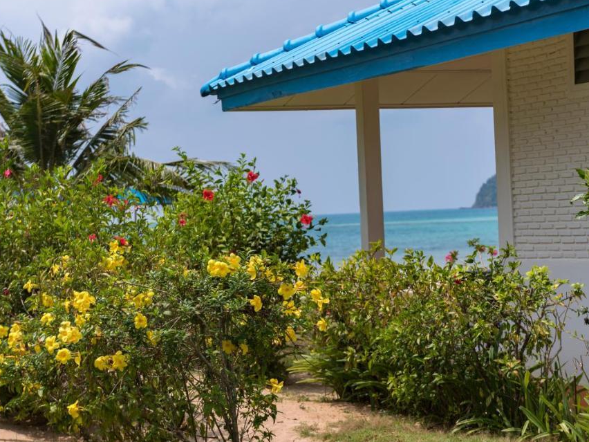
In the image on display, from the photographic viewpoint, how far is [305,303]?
6.53 meters

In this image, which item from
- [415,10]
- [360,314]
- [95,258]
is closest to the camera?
[95,258]

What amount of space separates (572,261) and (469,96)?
5.65 m

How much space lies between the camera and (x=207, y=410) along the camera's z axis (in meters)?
6.12

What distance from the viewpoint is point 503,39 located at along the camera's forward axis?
7.78 meters

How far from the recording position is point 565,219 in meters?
9.09

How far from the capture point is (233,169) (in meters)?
10.4

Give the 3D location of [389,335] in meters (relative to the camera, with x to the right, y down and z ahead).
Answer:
(0.81, 0.97, 8.14)

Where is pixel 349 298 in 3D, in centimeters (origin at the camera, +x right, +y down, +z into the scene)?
(52, 73, 908)

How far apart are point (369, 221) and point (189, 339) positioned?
5.54 meters

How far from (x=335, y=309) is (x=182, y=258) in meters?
2.86

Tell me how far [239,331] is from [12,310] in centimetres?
282

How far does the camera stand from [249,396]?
20.9ft

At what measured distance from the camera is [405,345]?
8.08 meters

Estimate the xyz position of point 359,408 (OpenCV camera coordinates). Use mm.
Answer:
(605, 1754, 8991)

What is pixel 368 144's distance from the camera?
11244 millimetres

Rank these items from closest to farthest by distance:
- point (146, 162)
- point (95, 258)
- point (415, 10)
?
point (95, 258)
point (415, 10)
point (146, 162)

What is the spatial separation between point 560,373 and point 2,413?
4867mm

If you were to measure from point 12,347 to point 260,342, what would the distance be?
1914 millimetres

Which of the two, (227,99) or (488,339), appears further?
(227,99)

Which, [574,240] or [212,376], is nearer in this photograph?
[212,376]

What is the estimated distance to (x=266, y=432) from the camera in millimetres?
6479

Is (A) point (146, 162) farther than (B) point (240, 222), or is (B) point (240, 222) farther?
(A) point (146, 162)
